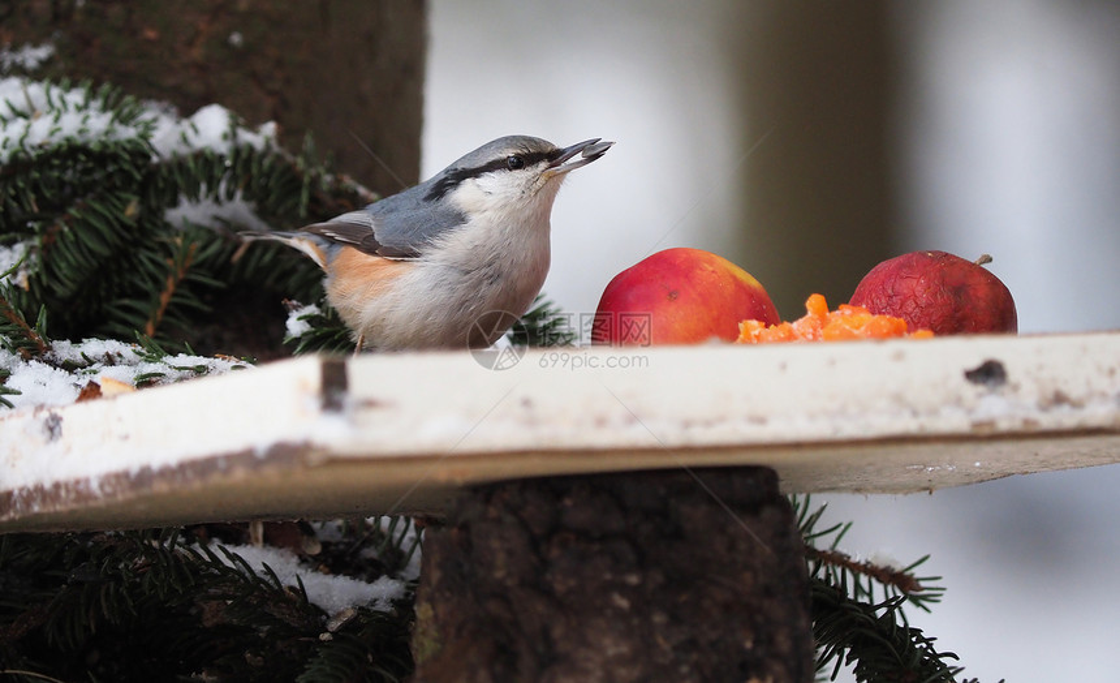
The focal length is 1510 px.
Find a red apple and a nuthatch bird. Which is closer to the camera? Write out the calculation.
Red apple: at (680, 301), depth ≈ 46.2 cm
Nuthatch bird: at (446, 248), depth ≈ 62.3 cm
Compare the depths: 46.2 < 62.3
Closer: red apple
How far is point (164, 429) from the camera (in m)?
0.371
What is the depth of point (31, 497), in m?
0.399
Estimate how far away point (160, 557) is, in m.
0.471
